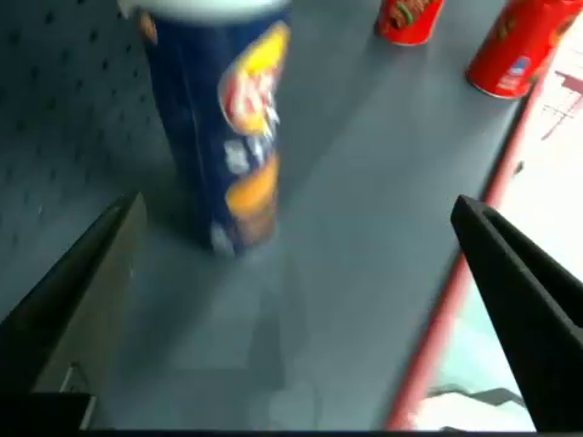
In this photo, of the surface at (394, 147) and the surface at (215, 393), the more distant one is the surface at (394, 147).
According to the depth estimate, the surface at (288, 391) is 10.3 in from the camera.
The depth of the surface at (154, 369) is 10.4 in.
